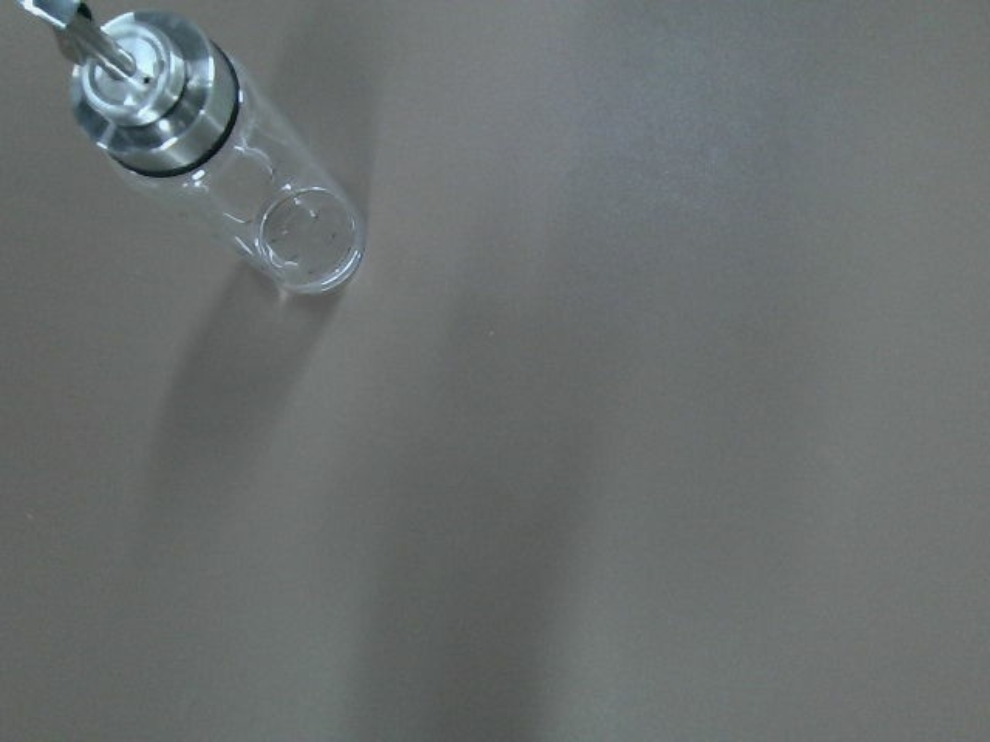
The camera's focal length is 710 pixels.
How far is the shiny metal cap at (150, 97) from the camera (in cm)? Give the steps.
Physical size ≈ 5.0 cm
Edges: (100, 147), (208, 40)
Size in pixels = √((208 - 100)² + (147 - 40)²) = 152 px
Distance from the camera = focal length × physical size / size in pixels = 710 × 5.0 / 152 = 23.4 cm
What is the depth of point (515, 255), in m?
0.385
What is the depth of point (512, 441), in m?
0.374
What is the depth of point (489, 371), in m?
0.379
